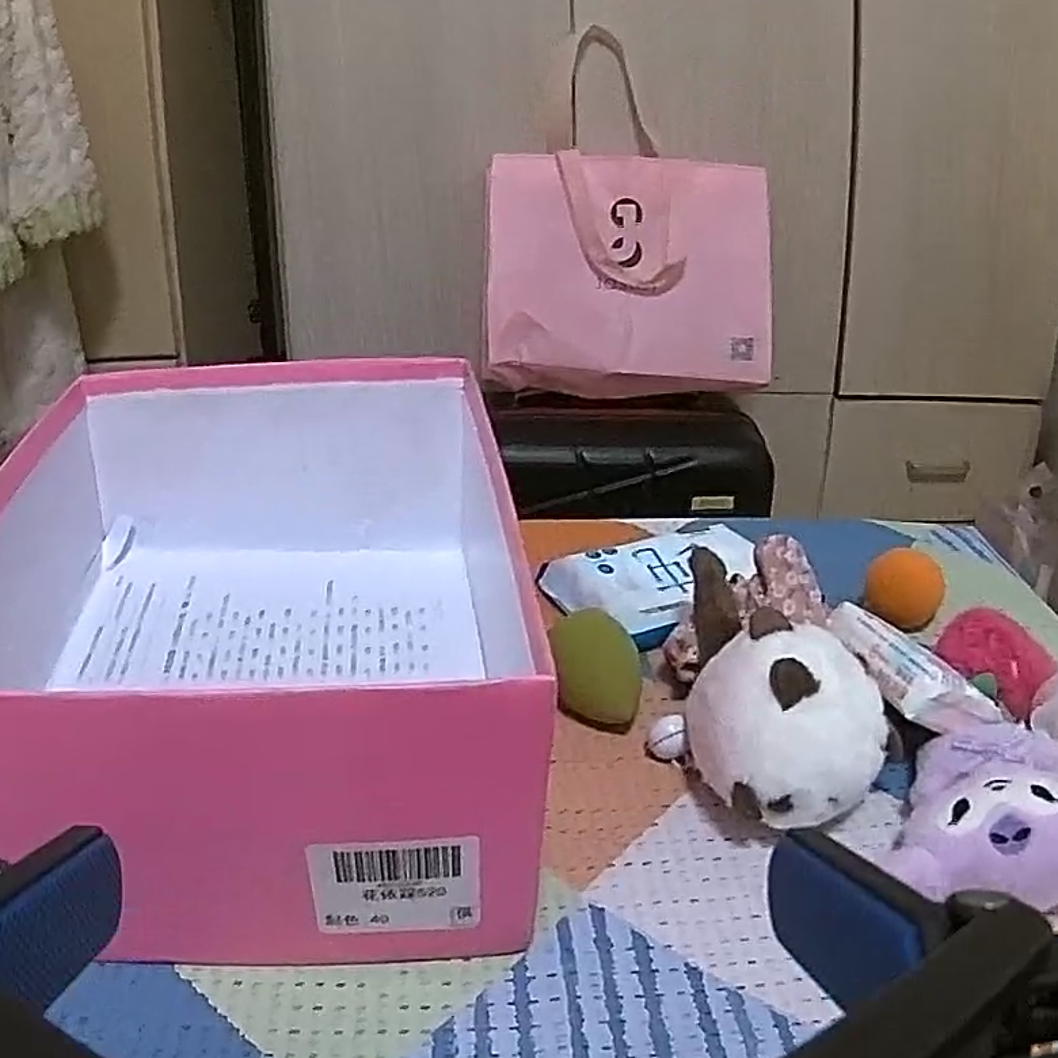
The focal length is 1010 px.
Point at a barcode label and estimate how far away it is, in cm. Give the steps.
Position in the image: (389, 886)
Endpoints: (312, 891), (479, 882)
Apparent span = √((479 - 312)² + (891 - 882)²) = 167 px
Actual span ≈ 4.9 cm
Distance = focal length × actual span / apparent span = 1010 × 4.9 / 167 = 29.6 cm
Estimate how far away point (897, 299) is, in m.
1.16
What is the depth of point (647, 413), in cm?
108.5
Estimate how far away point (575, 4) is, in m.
0.99
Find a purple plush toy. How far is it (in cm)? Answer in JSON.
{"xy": [1030, 830], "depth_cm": 29.2}
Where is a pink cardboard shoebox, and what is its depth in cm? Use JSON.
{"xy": [231, 623], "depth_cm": 48.4}
